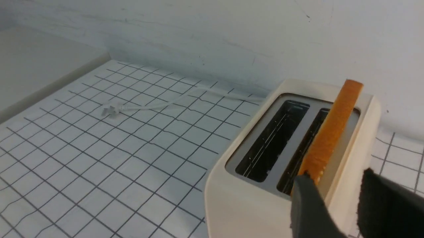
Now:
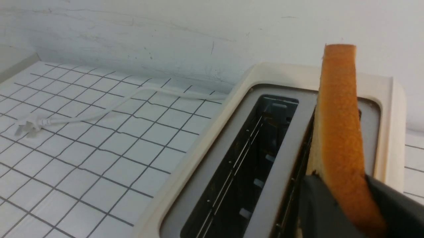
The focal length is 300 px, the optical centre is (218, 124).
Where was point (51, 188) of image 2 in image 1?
[130, 155]
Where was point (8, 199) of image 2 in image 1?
[100, 160]
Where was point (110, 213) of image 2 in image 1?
[173, 175]
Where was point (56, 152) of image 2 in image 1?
[132, 130]
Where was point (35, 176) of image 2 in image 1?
[117, 146]
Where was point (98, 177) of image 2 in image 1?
[164, 150]
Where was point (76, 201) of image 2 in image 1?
[148, 165]
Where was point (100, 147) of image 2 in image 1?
[164, 129]
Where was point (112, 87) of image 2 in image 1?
[171, 85]
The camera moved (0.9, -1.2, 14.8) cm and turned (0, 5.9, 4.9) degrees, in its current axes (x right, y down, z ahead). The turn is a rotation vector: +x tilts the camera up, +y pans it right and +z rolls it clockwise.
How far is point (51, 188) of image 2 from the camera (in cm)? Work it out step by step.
In image 1: (130, 155)
Lens distortion: small
With the camera's turn undone = (130, 155) rotated by (0, -5.9, -4.9) degrees = (98, 165)
Parallax in x = 98 - 51 = 47 px
Pixels from centre = 98 - 218 = -120 px
Depth = (focal length × move right - pixels from centre × move ahead) / parallax = (300 × 0.9 - (-120) × 14.8) / 47 = (270 - (-1776)) / 47 = 2046 / 47 = 43.5 cm
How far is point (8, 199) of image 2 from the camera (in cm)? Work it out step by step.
In image 1: (100, 160)
Lens distortion: small
With the camera's turn undone = (100, 160) rotated by (0, -5.9, -4.9) degrees = (66, 173)
Parallax in x = 66 - 8 = 58 px
Pixels from centre = 66 - 218 = -152 px
Depth = (focal length × move right - pixels from centre × move ahead) / parallax = (300 × 0.9 - (-152) × 14.8) / 58 = (270 - (-2249.6)) / 58 = 2519.6 / 58 = 43.4 cm
